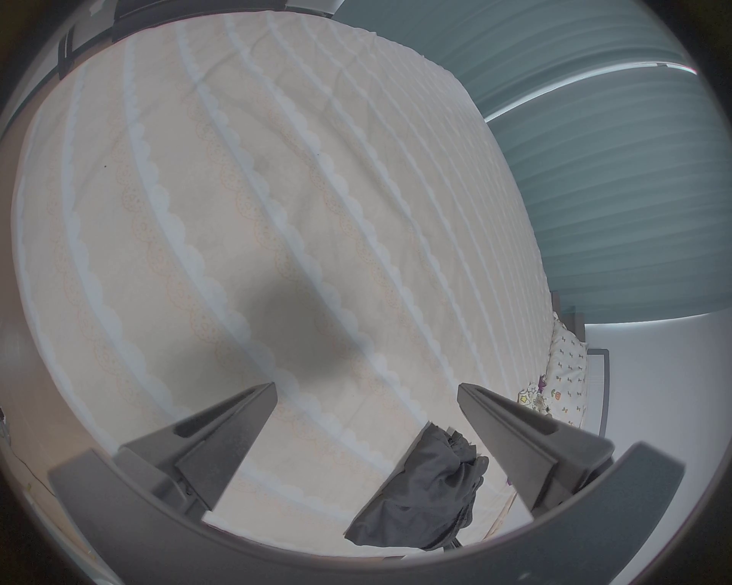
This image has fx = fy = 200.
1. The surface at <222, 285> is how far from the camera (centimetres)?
12.2cm.
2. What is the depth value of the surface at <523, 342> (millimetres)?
520mm.
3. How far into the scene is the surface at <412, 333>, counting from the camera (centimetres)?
22.6cm.
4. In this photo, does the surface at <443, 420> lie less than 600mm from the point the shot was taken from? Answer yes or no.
Yes.
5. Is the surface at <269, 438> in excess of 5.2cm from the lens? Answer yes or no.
Yes.
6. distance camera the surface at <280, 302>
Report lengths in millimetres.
145mm.
